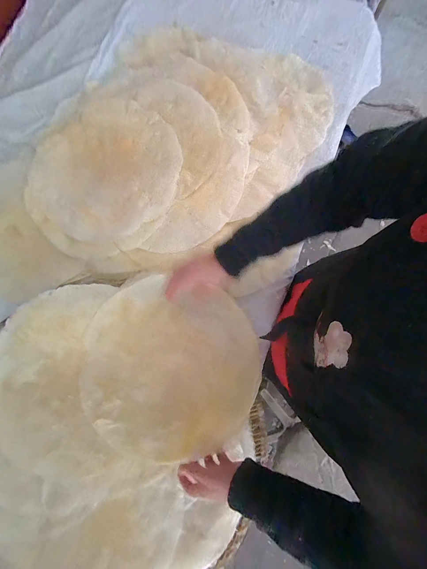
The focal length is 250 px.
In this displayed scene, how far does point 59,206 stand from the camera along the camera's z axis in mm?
591

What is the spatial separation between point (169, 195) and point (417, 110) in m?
1.774

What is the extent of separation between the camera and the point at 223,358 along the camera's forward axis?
53.0 centimetres

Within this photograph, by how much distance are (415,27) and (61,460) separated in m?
2.720

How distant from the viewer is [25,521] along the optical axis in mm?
459

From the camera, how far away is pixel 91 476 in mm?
471

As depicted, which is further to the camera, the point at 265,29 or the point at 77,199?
the point at 265,29

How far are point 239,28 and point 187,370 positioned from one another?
0.984 m

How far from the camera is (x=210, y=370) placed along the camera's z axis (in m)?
0.521

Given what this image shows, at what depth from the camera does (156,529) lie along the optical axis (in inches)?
18.49

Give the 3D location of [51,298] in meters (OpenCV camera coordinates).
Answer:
(-0.343, 0.030, 0.524)

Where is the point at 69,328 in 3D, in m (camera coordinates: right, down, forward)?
(-0.305, 0.092, 0.523)

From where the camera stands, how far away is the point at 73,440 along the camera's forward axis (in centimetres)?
48.3

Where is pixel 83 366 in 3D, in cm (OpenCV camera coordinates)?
(-27.0, 17.0, 51.2)

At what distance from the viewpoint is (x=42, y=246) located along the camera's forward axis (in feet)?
2.009

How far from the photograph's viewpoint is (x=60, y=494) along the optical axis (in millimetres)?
465

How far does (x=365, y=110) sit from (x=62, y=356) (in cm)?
195.0

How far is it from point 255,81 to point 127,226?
1.746 feet

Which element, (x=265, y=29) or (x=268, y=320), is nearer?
(x=268, y=320)

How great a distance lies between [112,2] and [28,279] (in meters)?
0.866
